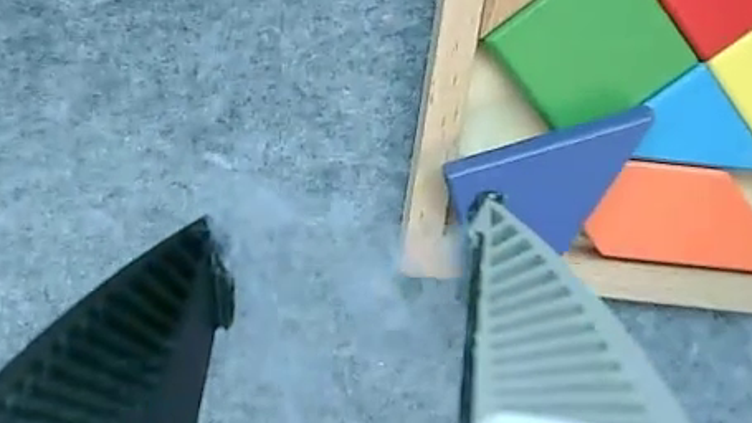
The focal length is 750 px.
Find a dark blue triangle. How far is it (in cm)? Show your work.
Location: (561, 177)
Opposite edges: (544, 134), (575, 237)
Size in the image = sqrt((575 - 544)^2 + (237 - 134)^2) = 108 px
Real size ≈ 2.6 cm
Distance = focal length * real size / size in the image = 750 * 2.6 / 108 = 18.1 cm
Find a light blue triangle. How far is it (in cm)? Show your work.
Location: (706, 131)
Opposite edges: (703, 165), (712, 76)
Size in the image = sqrt((712 - 703)^2 + (165 - 76)^2) = 89 px
Real size ≈ 2.1 cm
Distance = focal length * real size / size in the image = 750 * 2.1 / 89 = 17.7 cm
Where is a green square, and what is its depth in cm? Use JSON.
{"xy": [592, 35], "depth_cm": 16.8}
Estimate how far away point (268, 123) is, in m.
0.19
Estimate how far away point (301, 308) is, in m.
0.20
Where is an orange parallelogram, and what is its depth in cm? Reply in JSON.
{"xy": [681, 220], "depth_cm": 17.9}
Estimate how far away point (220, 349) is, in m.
0.20
